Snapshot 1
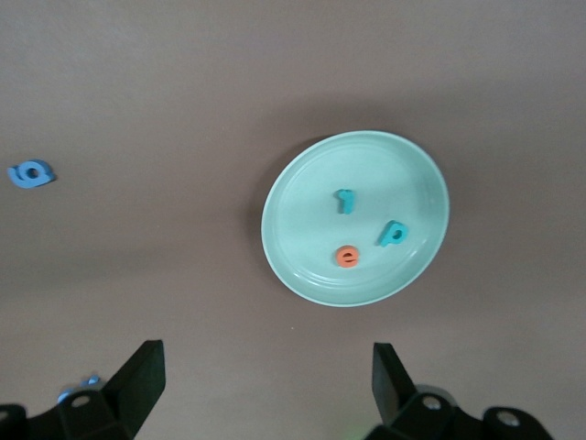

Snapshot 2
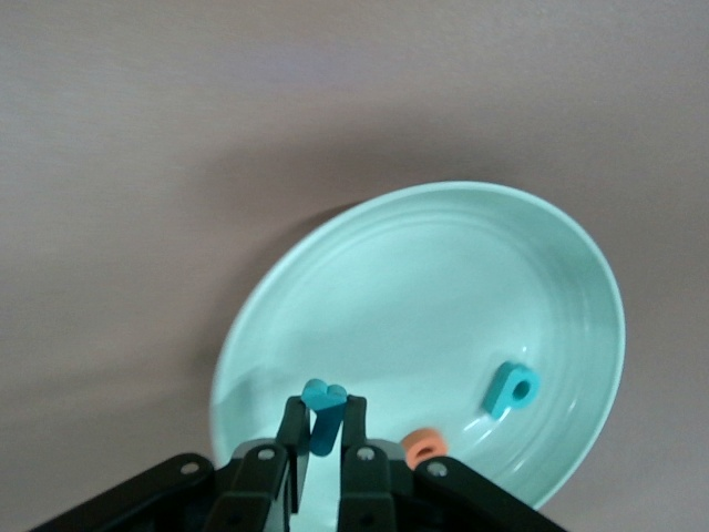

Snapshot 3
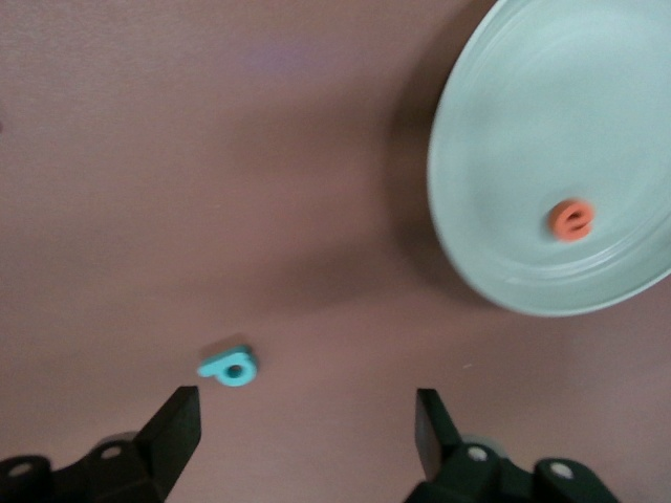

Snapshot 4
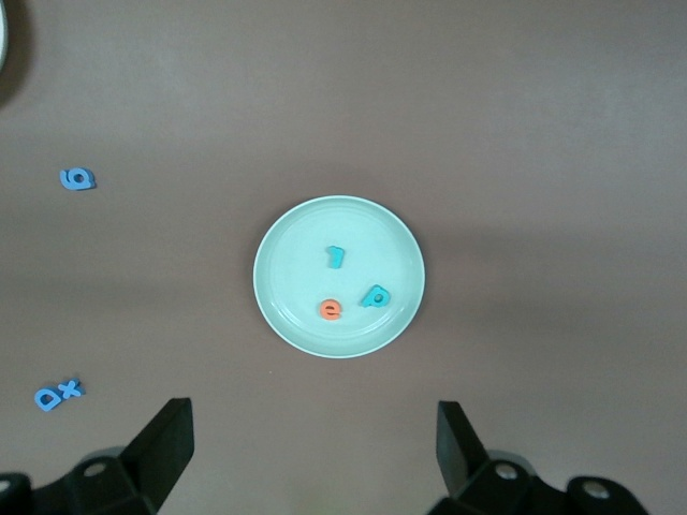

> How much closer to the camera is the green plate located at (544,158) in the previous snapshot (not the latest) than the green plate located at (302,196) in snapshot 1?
14.0 cm
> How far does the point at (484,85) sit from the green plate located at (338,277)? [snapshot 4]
~27.1 cm
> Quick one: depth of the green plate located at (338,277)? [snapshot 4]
~50.3 cm
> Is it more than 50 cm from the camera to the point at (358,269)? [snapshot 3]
no
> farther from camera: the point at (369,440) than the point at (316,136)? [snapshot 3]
yes
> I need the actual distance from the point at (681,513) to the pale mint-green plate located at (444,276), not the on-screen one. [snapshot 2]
~27.6 cm
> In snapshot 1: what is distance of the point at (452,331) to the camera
~47.5 cm
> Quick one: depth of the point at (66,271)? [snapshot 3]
~22.3 cm
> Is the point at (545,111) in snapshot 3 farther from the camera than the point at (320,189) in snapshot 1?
no
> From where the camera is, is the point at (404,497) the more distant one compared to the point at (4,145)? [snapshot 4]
yes
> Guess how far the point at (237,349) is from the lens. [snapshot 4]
~53.4 cm
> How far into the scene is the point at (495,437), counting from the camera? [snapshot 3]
~32.5 cm
